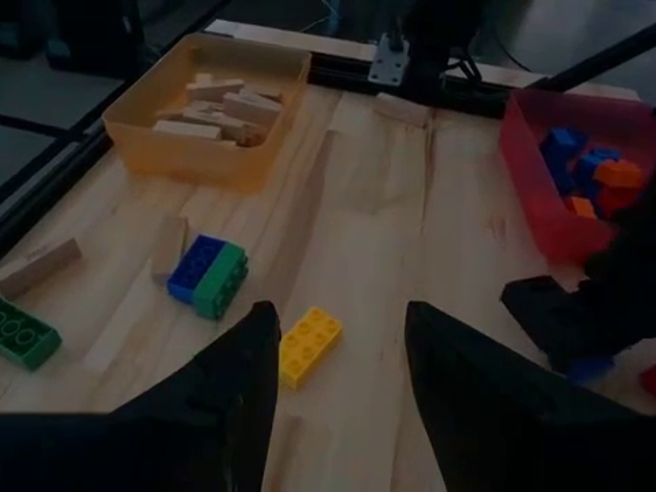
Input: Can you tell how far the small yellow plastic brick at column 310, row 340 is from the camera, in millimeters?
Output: Estimated at 357mm.
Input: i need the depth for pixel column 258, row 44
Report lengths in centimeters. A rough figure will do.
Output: The camera is 64cm from pixel column 258, row 44.
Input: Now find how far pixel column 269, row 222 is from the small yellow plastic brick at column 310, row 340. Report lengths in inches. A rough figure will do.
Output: Looks like 6in.
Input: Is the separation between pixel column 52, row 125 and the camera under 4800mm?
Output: yes
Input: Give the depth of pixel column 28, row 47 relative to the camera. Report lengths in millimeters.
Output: The depth is 2306mm.
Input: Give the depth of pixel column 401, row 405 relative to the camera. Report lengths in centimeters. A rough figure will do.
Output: It's 35cm away.
